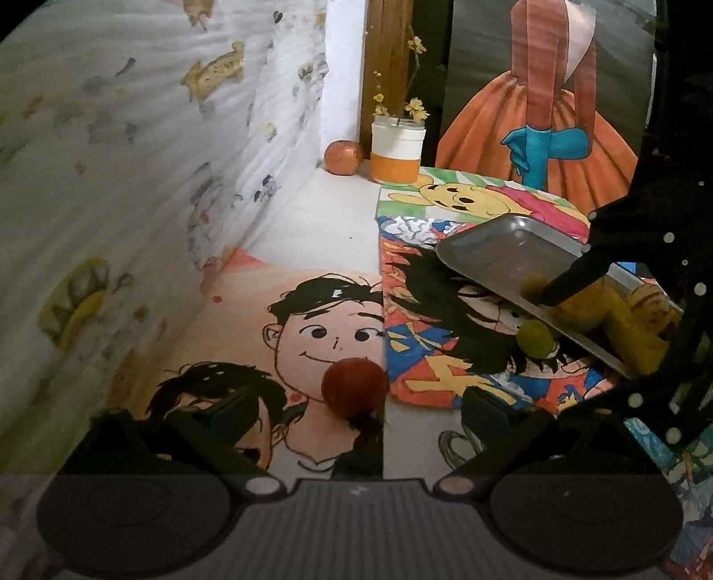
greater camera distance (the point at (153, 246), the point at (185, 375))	the point at (185, 375)
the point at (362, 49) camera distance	0.44 m
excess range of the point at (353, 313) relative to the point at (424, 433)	0.08 m
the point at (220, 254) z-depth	0.21 m
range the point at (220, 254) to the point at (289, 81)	0.18 m
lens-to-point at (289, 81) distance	0.25 m
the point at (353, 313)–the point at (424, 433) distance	0.11 m
